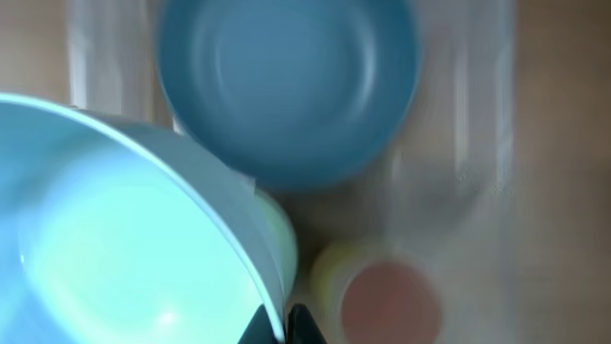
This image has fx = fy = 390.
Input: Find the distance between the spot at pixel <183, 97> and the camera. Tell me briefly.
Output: About 316mm.
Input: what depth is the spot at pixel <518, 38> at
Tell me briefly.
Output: 427mm or so.
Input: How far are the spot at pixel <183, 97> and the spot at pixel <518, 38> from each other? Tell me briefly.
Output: Just about 354mm.
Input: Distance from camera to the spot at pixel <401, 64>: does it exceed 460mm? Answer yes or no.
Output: No
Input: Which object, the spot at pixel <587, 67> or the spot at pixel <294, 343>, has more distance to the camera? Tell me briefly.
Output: The spot at pixel <587, 67> is more distant.
